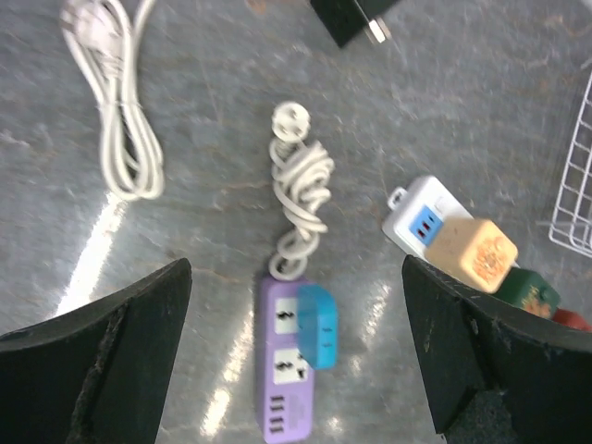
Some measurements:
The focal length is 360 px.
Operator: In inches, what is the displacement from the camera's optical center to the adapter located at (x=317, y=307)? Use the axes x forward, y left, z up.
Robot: (11.5, -0.5, -2.7)
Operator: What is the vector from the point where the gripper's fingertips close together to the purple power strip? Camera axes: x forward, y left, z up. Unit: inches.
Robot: (7.7, 0.6, -5.0)
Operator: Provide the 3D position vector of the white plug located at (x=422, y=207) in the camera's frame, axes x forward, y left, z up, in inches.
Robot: (15.3, -5.1, 0.7)
